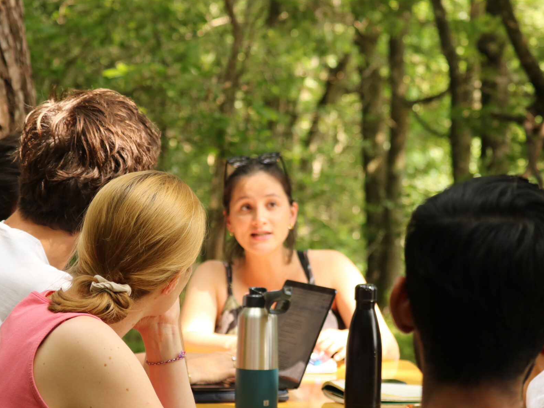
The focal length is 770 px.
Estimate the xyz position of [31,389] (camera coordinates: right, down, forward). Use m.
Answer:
(-0.45, 0.35, 1.46)

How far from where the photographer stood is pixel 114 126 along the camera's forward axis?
6.88 ft

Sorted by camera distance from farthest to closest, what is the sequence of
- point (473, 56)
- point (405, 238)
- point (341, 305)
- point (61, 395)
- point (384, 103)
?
point (384, 103) → point (473, 56) → point (341, 305) → point (61, 395) → point (405, 238)

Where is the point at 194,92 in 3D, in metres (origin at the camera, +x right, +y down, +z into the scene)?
(-0.64, -0.93, 6.52)

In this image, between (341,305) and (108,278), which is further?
(341,305)

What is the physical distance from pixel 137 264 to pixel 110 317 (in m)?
0.12

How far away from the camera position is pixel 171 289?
1702mm

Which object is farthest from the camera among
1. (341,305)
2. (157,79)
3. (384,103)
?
(384,103)

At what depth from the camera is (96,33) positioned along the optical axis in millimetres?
6282

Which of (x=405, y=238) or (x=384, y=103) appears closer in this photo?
(x=405, y=238)

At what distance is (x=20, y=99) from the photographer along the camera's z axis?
11.4 feet

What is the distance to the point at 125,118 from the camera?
2.13m

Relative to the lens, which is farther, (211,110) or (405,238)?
(211,110)

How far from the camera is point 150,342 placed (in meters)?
1.95

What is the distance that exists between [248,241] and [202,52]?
3.58 meters

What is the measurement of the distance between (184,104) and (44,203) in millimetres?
4510

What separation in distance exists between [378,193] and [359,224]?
116cm

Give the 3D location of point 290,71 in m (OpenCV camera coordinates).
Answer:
(0.20, -1.40, 8.18)

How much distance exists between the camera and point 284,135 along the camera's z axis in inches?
373

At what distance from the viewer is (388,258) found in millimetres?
10178

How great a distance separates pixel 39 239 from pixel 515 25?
470cm

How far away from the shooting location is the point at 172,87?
627 cm

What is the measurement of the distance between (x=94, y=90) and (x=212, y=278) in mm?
1614
